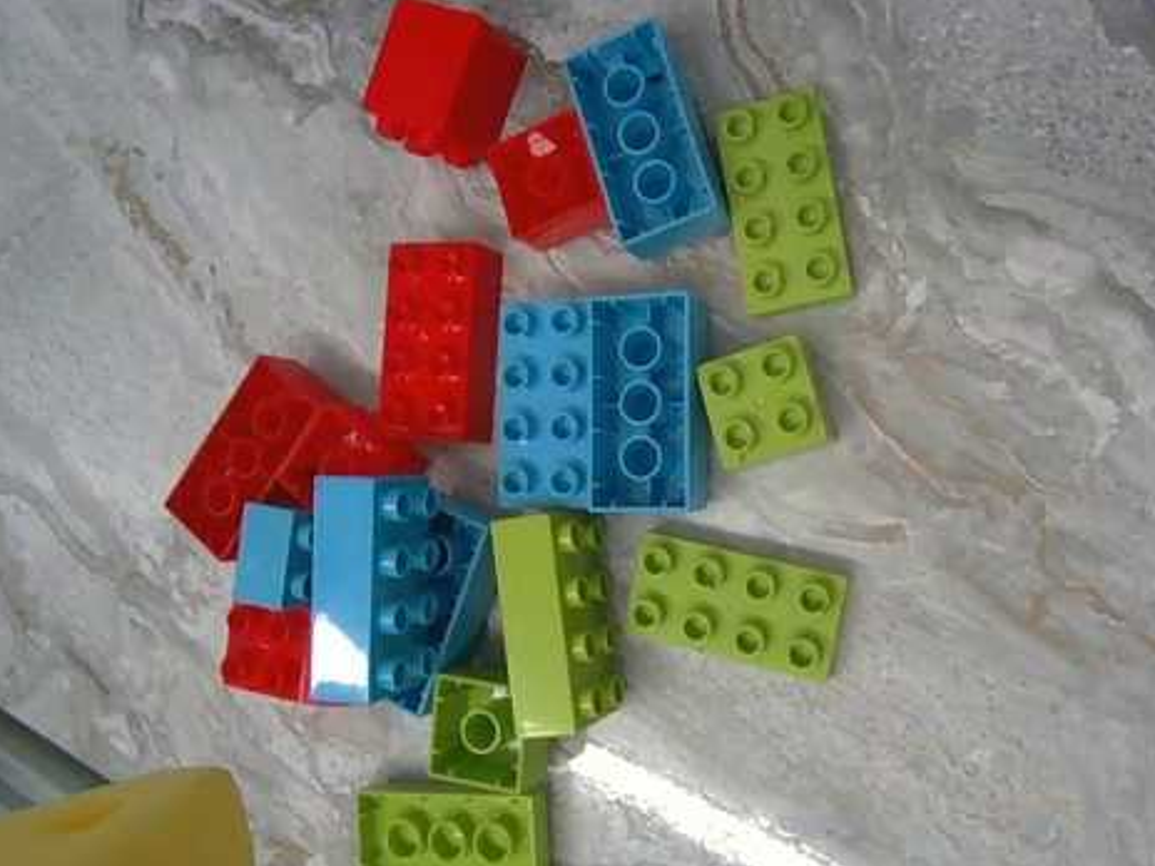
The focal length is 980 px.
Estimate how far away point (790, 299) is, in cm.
28.6
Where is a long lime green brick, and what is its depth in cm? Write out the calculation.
Pixel: (770, 138)
Edge pixels: (763, 100), (801, 305)
Size in pixels = √((801 - 763)² + (305 - 100)²) = 208 px
Actual size ≈ 6.4 cm
Distance from the camera = focal length · actual size / size in pixels = 980 · 6.4 / 208 = 30.2 cm
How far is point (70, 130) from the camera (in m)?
0.381
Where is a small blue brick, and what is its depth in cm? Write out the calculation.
Pixel: (633, 98)
Edge pixels: (610, 38), (681, 243)
Size in pixels = √((681 - 610)² + (243 - 38)²) = 217 px
Actual size ≈ 6.7 cm
Distance from the camera = focal length · actual size / size in pixels = 980 · 6.7 / 217 = 30.3 cm
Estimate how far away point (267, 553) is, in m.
0.306
